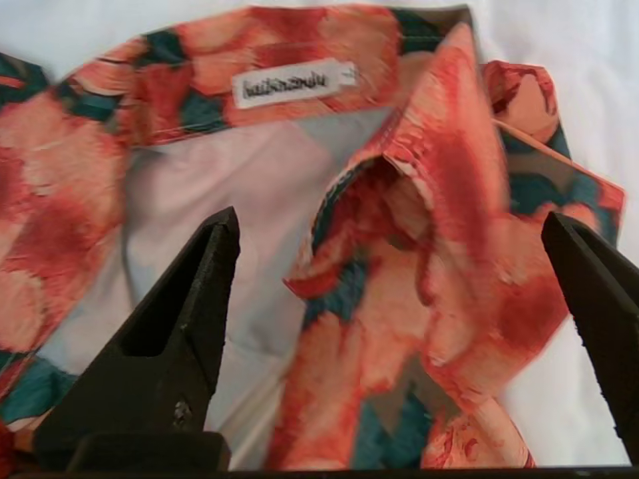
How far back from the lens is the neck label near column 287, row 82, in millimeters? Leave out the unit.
208

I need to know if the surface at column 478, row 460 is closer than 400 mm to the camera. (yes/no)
Yes

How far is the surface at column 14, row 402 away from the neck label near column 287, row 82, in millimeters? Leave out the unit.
182

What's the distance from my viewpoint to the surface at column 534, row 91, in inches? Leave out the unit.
8.1

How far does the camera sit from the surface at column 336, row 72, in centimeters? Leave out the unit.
20.7

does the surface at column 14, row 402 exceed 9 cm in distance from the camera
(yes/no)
Yes

